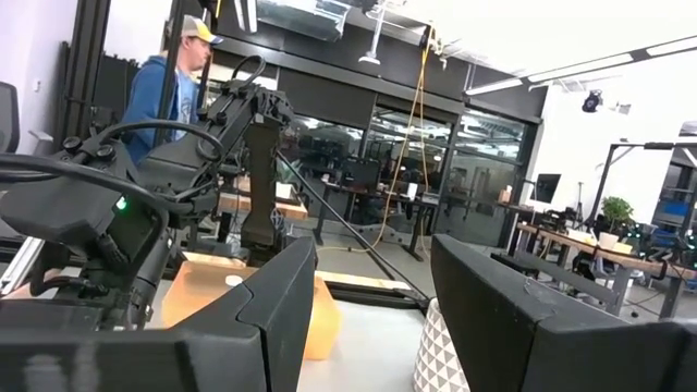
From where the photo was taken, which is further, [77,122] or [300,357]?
[77,122]

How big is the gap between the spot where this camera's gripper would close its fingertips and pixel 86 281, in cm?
25.7

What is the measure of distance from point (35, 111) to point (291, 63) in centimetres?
264.8

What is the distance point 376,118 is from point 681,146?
3.15m

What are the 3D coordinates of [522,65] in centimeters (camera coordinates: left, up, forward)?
(-223.4, 162.0, 448.2)

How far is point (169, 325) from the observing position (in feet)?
1.51

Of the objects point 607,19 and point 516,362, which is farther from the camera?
point 607,19

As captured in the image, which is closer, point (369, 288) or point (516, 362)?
point (516, 362)

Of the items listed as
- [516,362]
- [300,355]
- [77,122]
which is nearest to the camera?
[516,362]

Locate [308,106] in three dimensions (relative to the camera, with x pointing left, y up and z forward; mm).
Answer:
(485, 1117, 4556)

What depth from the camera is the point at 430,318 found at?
49.0 centimetres

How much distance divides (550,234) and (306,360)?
10.830ft

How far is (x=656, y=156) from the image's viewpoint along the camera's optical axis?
3541 mm

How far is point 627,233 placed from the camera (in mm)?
2816

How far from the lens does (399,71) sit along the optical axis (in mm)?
4798

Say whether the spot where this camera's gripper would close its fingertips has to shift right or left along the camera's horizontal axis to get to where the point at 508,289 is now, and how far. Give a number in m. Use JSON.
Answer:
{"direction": "right", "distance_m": 0.021}

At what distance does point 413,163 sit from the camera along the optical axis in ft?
16.22

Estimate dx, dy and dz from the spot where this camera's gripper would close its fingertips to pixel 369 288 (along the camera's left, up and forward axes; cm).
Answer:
(-4.4, -20.6, 73.1)

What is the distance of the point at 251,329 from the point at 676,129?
534.7cm

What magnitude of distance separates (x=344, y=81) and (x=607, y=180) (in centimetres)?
315.2

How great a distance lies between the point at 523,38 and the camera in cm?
397.8

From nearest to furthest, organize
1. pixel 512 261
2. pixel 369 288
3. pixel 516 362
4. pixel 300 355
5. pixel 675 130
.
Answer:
1. pixel 516 362
2. pixel 300 355
3. pixel 369 288
4. pixel 512 261
5. pixel 675 130

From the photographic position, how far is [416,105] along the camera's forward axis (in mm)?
4885

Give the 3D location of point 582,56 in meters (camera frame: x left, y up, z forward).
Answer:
(-2.555, 1.488, 3.810)

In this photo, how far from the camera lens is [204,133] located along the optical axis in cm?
37.0

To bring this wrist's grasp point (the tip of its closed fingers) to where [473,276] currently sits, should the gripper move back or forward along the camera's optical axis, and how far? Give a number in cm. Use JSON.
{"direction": "back", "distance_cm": 3.0}

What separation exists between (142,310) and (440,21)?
15.128 feet
